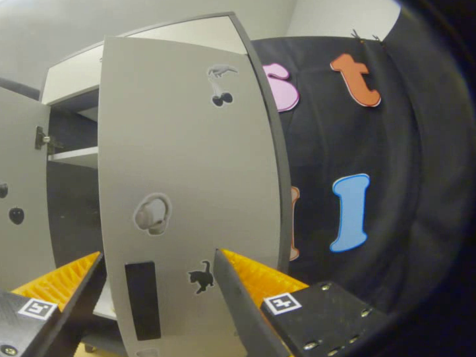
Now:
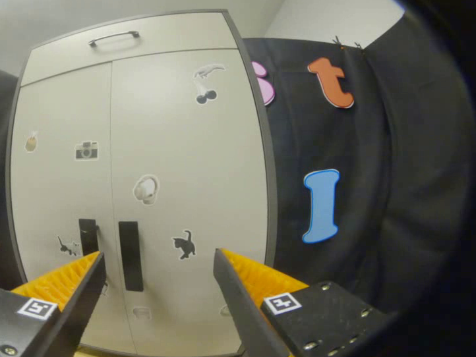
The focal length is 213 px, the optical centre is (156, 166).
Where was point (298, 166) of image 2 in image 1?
[327, 171]
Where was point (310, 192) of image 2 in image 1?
[339, 199]
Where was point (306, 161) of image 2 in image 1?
[334, 166]
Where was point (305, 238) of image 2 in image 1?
[333, 246]
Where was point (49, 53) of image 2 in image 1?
[65, 70]
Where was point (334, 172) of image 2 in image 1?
[364, 176]
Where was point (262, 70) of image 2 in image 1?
[283, 72]
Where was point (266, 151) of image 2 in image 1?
[281, 162]
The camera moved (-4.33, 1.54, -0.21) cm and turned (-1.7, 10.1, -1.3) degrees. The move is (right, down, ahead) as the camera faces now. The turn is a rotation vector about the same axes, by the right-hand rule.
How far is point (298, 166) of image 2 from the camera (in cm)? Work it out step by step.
Match in image 1: (327, 171)
Lens distortion: too large to triangulate
Depth ~ 63.9 cm
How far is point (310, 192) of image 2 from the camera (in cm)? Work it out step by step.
Match in image 1: (339, 199)
Lens distortion: too large to triangulate
Depth ~ 61.9 cm
